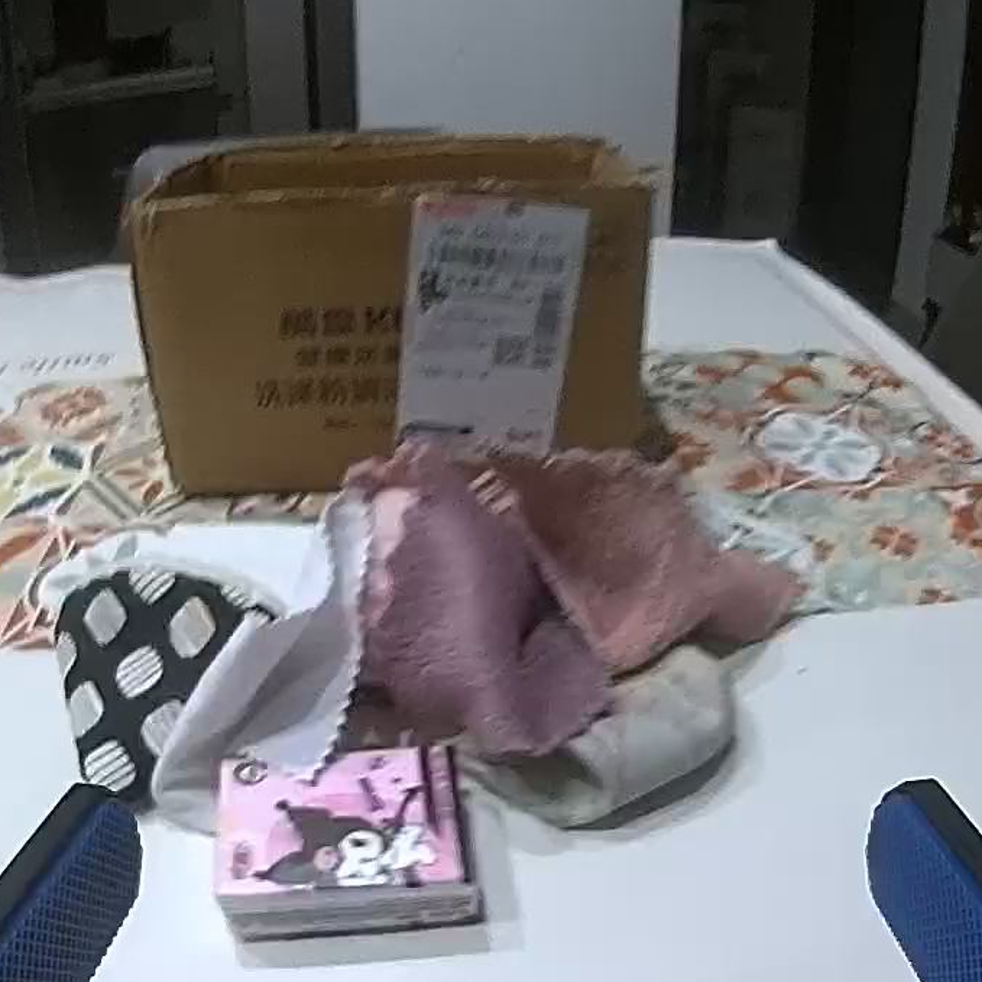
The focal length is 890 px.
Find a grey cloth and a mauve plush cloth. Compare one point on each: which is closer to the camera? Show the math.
Grey cloth: pixel (634, 748), depth ≈ 26.2 cm
Mauve plush cloth: pixel (532, 589), depth ≈ 29.1 cm
Depths: 26.2 < 29.1
Closer to the camera: grey cloth
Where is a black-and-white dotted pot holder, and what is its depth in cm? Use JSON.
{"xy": [135, 668], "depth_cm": 27.6}
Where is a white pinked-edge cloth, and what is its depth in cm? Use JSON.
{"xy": [272, 690], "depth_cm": 25.4}
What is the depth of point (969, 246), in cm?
219.8
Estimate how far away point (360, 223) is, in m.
0.36
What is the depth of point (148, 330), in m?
0.38
